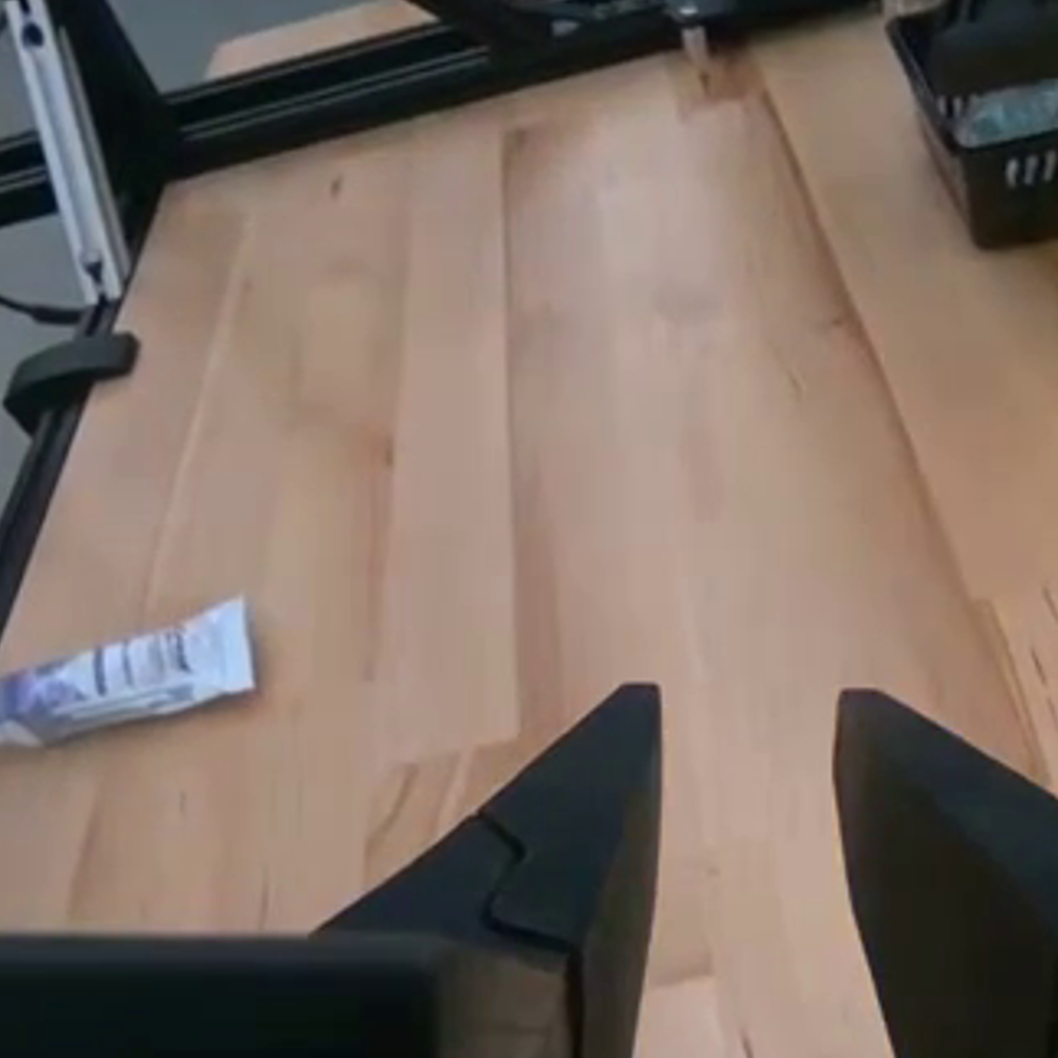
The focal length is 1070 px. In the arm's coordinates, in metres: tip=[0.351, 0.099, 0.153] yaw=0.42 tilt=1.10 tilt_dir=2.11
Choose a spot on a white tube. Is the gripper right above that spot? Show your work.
White tube: pixel (168, 669)
Where the gripper would land: below the picture
Offset right in the picture ≈ -0.208 m
Offset up in the picture ≈ 0.137 m
Picture right, in the arm's axes = (cos(yaw), sin(yaw)) = (cos(0.42), sin(0.42)) = (0.913, 0.408)
Picture up, in the arm's axes = (-sin(yaw), cos(yaw)) = (-0.408, 0.913)
Move = offset right * picture right + offset up * picture up = -0.208 * (0.913, 0.408) + 0.137 * (-0.408, 0.913) = (-0.246, 0.040) m
Target = tip + move = (0.351, 0.099) + (-0.246, 0.040) = (0.105, 0.139) m
Distance to move = sqrt((-0.246)^2 + 0.040^2) = 0.249 m
Lined up (within 0.02 m)? 0.249 >= 0.02, so no
